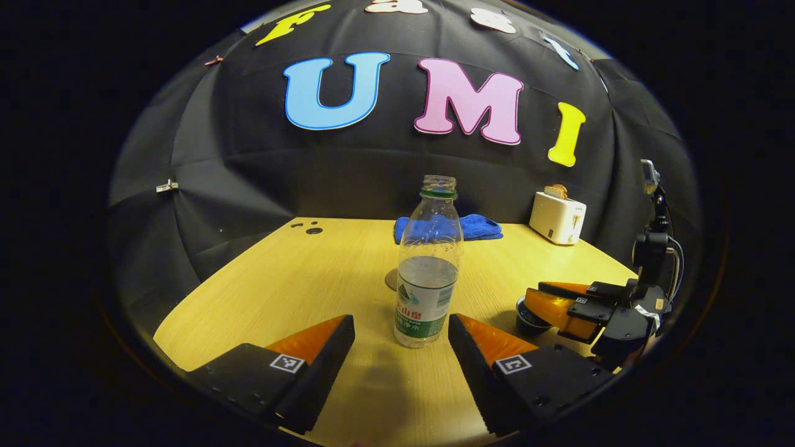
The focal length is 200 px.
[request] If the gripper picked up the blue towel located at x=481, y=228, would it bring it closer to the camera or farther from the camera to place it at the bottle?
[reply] closer
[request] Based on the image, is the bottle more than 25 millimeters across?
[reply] Yes.
